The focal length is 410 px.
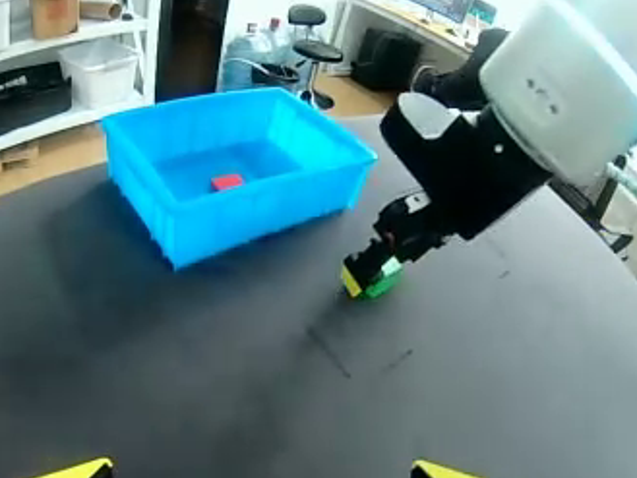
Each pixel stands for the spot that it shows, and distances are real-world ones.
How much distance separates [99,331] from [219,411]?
0.357 ft

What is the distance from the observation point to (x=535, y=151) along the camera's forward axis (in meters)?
0.207

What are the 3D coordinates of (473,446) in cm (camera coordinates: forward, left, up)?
(27.9, -13.0, -15.7)

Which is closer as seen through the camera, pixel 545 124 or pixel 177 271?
pixel 545 124

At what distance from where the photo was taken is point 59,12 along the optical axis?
110.8 cm

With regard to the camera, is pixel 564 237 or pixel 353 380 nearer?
pixel 353 380

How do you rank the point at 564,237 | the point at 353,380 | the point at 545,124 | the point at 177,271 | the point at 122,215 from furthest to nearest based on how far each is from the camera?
1. the point at 564,237
2. the point at 122,215
3. the point at 177,271
4. the point at 353,380
5. the point at 545,124

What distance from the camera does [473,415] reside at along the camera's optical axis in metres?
0.301

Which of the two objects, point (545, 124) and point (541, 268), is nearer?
point (545, 124)

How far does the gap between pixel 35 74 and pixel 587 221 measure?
2.350 m

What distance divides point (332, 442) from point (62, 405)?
0.612ft

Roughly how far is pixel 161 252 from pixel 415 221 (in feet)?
0.690

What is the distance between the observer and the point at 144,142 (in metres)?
0.390

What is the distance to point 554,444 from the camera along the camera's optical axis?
0.301 metres

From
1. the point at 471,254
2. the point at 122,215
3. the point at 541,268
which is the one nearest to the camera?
the point at 122,215

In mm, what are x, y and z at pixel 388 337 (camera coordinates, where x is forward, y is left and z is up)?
(334, -60, -81)

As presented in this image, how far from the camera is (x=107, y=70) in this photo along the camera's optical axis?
149.2 cm

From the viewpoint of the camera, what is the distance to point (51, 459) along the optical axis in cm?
18.4

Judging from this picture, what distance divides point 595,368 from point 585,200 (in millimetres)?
1303

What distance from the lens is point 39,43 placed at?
1.135 meters

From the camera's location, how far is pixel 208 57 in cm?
191.1

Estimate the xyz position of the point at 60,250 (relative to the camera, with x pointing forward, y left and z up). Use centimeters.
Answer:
(30.6, 22.3, -0.2)

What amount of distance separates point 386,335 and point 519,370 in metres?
0.152
